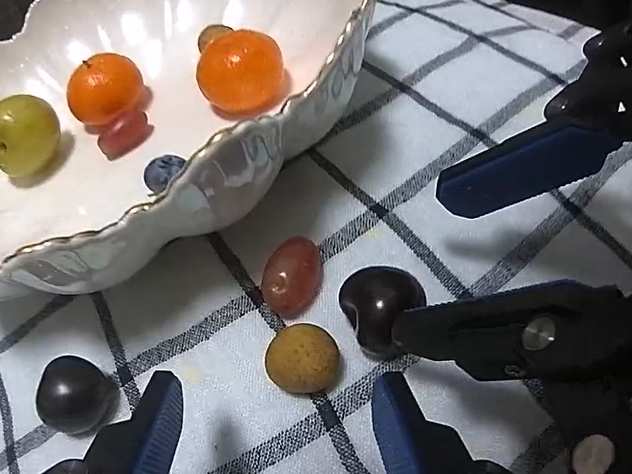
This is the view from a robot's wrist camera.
Suppose a gap were cut just big enough for the green fruit located at (19, 133) to drop through. Could the small yellow round fruit located at (301, 358) be dropped through it?
Yes.

Working right-to-left across the frame, which of the small yellow round fruit located at (301, 358) and the green fruit located at (19, 133) gets handled last, the green fruit located at (19, 133) or the small yellow round fruit located at (301, 358)?
The green fruit.

Would a sleeve tailored to the green fruit located at (19, 133) be too loose on the small yellow round fruit located at (301, 358)?
Yes.

Which direction, right or left, is a sideways-moving arm going if it passes over the green fruit located at (19, 133) before the small yellow round fruit located at (301, 358)?
Right.

Moving straight at a fixed speed, which of the small yellow round fruit located at (301, 358) or the green fruit located at (19, 133) would take the camera fewer seconds to touch?
The small yellow round fruit.

